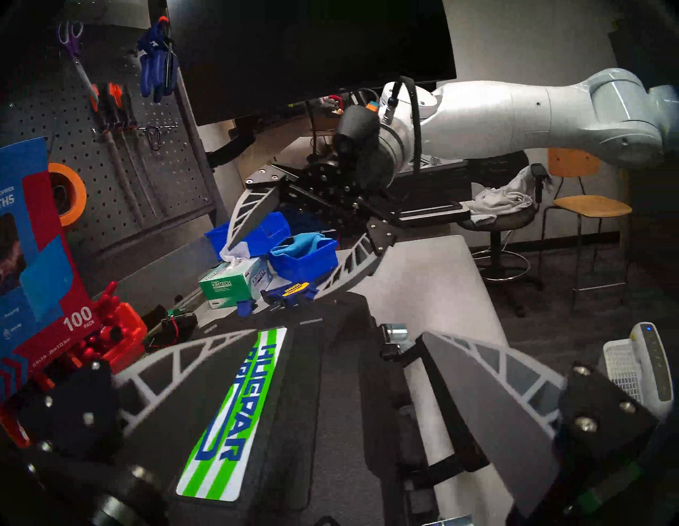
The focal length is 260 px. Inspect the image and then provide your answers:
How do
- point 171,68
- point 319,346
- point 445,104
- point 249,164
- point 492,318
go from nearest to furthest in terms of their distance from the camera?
1. point 319,346
2. point 445,104
3. point 492,318
4. point 171,68
5. point 249,164

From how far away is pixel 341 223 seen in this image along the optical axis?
258 millimetres

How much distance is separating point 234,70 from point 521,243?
8.256 feet

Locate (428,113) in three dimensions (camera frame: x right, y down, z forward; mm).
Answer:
(108, -181, 290)

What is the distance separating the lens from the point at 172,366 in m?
0.072

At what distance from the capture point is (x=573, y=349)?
1159mm

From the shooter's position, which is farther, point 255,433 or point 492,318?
point 492,318

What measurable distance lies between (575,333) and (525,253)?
3.557ft

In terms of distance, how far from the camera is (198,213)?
2.144 feet

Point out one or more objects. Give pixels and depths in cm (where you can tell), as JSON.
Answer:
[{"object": "blue bin", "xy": [305, 256]}, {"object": "sticker", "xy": [235, 411], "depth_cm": 17.1}]

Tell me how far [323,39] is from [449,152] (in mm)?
385

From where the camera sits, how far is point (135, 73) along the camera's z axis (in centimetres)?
46.6

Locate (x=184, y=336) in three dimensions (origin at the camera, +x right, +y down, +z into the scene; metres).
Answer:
(-0.297, 0.139, 0.468)

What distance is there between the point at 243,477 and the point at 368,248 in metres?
0.179

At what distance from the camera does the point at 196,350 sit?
0.083 metres

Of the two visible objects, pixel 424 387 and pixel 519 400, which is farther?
pixel 424 387

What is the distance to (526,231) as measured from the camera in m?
2.096

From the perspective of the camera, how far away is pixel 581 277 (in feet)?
5.352
